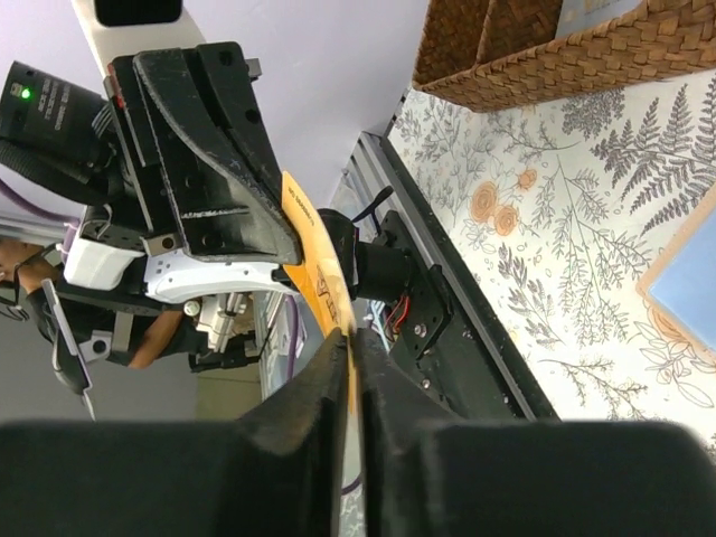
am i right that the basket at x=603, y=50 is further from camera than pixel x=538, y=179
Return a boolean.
False
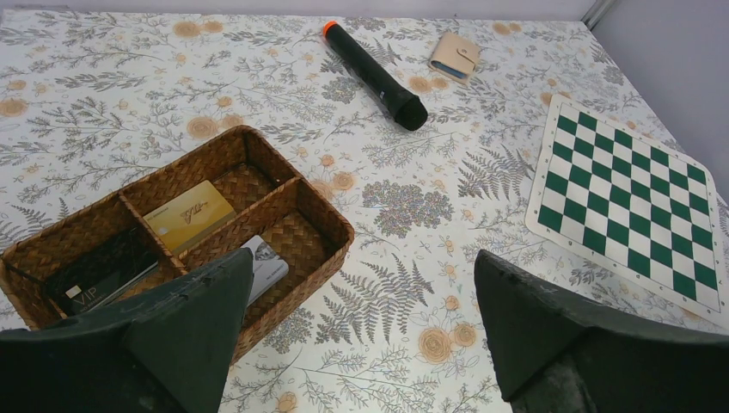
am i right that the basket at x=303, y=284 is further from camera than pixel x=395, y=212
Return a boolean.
False
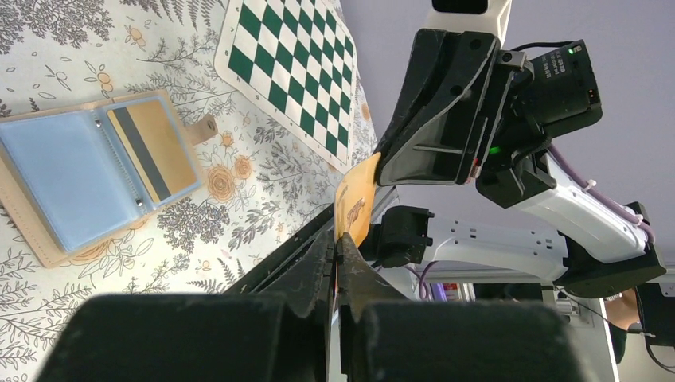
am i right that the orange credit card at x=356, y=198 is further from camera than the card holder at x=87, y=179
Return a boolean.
False
